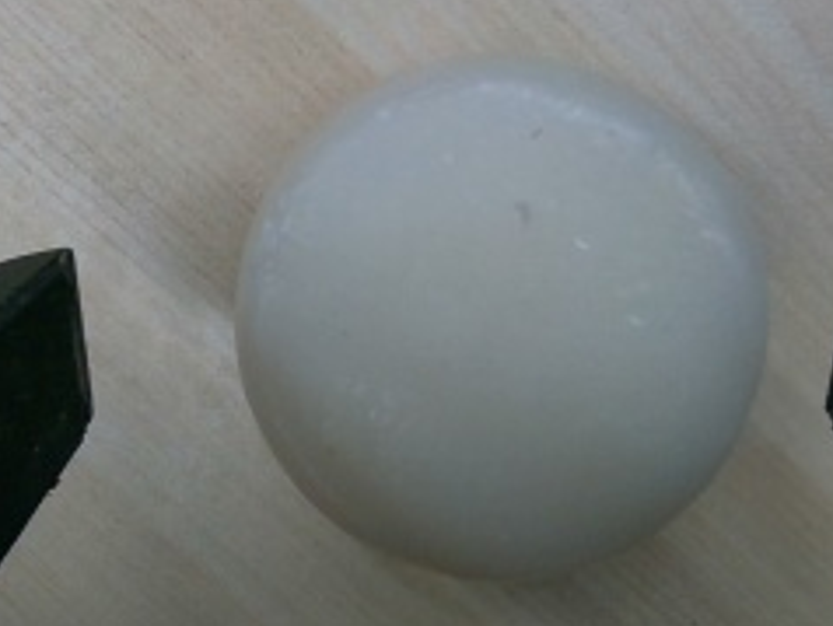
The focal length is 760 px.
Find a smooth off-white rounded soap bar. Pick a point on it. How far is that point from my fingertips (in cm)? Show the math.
Where the fingertips would meet: pixel (446, 285), depth: about 11.2 cm
Smooth off-white rounded soap bar: pixel (498, 330), depth: about 8.8 cm
Ahead = object depth - fingertip depth = 8.8 - 11.2 = -2.4 cm
Right of the fingertips: about 0.4 cm
Down from the fingertips: about 0.4 cm
Total distance = sqrt(ahead^2 + right^2 + down^2) = sqrt((-2.4)^2 + 0.4^2 + 0.4^2) = 2.5 cm
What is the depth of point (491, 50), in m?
0.120
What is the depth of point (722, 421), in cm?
9.1
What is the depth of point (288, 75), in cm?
12.1
